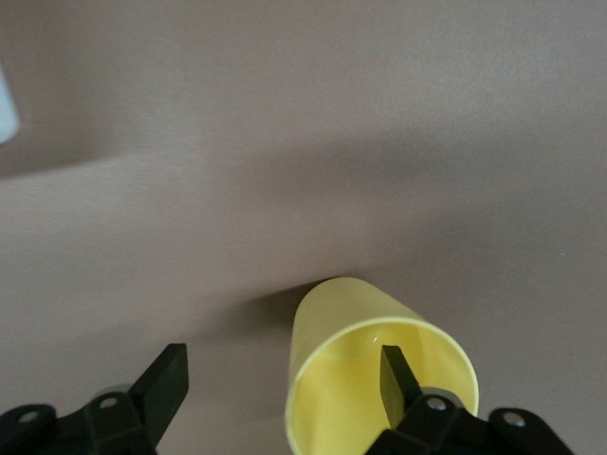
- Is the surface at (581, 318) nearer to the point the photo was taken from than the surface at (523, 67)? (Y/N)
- N
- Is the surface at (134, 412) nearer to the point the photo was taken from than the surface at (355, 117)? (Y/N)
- Y
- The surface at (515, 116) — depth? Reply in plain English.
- From the lens, the surface at (515, 116) is about 20.8 centimetres away.
